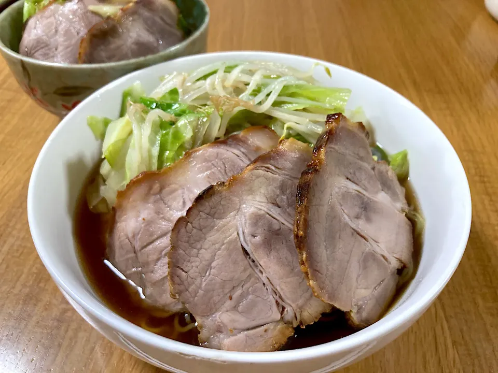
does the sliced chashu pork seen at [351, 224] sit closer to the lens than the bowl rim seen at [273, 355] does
No.

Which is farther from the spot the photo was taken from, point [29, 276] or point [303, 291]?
point [29, 276]

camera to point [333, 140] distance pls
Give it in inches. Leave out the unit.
11.0

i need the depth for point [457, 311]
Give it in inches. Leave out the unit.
11.5

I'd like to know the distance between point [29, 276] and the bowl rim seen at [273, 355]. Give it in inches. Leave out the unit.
6.2

